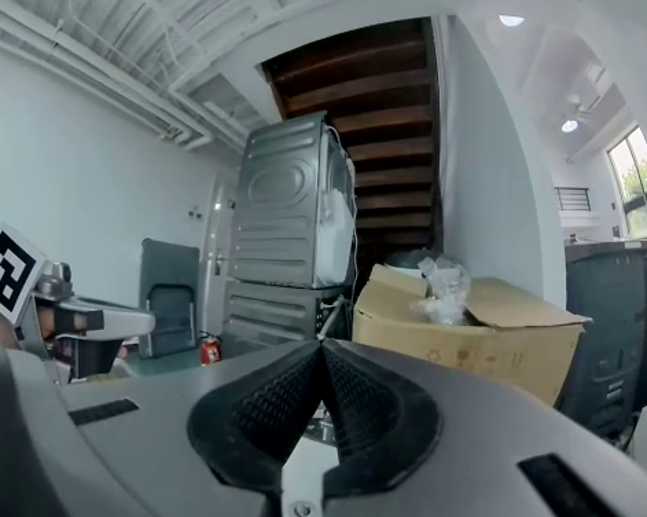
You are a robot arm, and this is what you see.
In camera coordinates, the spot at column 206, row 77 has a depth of 1.07 m.
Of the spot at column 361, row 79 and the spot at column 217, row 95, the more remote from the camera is the spot at column 217, row 95.
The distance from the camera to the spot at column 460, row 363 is 0.35 m.
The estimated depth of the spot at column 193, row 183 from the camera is 1.98 m.
